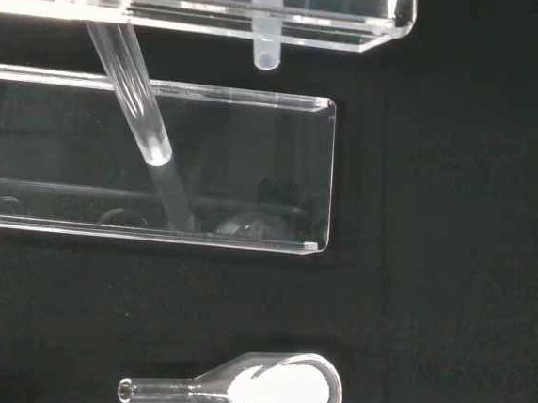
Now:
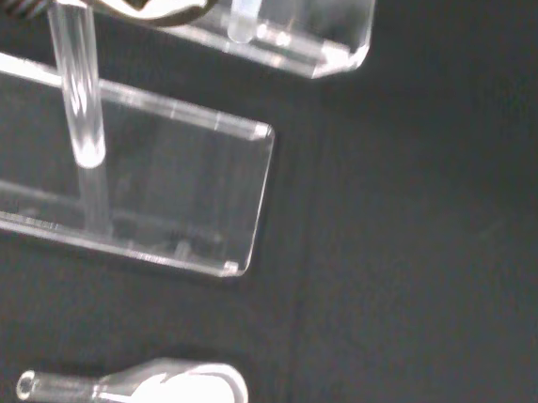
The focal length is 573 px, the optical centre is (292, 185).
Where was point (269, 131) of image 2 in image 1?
[330, 103]
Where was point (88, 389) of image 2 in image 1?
[184, 389]
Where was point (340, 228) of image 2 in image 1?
[421, 195]
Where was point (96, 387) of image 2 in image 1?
[191, 386]
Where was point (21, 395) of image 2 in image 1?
[122, 401]
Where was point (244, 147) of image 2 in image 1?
[307, 121]
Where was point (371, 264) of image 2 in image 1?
[460, 229]
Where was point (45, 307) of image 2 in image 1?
[134, 312]
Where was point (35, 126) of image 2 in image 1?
[99, 134]
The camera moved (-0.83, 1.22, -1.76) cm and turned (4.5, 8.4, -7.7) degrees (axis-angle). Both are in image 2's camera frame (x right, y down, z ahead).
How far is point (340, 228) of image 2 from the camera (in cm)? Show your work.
Match in image 1: (421, 195)
Lens distortion: small
With the camera's turn undone = (421, 195) rotated by (-4.5, -8.4, 7.7) degrees = (330, 251)
Parallax in y = 251 − 228 = 23 px
Pixels from centre = 251 − 185 = 66 px
Depth = (focal length × move down − pixels from centre × move ahead) / parallax = (573 × 1.22 − 66 × (-1.76)) / 23 = (699.06 − (-116.16)) / 23 = 815.22 / 23 = 35.4 cm
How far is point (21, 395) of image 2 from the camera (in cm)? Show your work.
Match in image 1: (122, 401)
Lens distortion: small
With the camera's turn undone = (122, 401) rotated by (-4.5, -8.4, 7.7) degrees = (-16, 436)
Parallax in y = 436 − 395 = 41 px
Pixels from centre = 436 − 185 = 251 px
Depth = (focal length × move down − pixels from centre × move ahead) / parallax = (573 × 1.22 − 251 × (-1.76)) / 41 = (699.06 − (-441.76)) / 41 = 1140.82 / 41 = 27.8 cm
